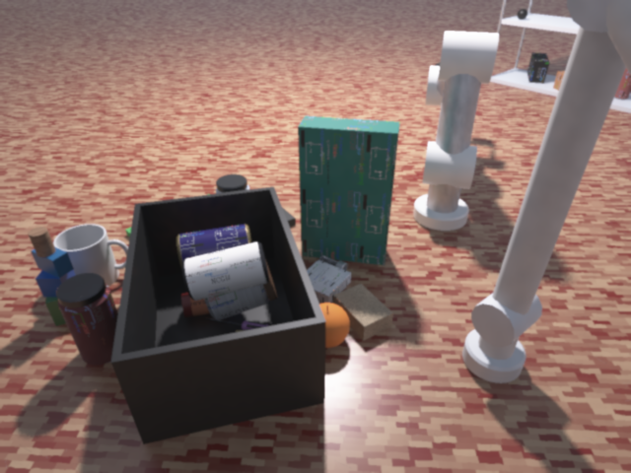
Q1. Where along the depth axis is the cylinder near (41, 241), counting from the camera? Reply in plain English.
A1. Around 73.0 centimetres.

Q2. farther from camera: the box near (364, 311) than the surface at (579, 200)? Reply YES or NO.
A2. NO

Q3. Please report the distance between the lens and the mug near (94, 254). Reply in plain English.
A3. Somewhere near 84.3 centimetres.

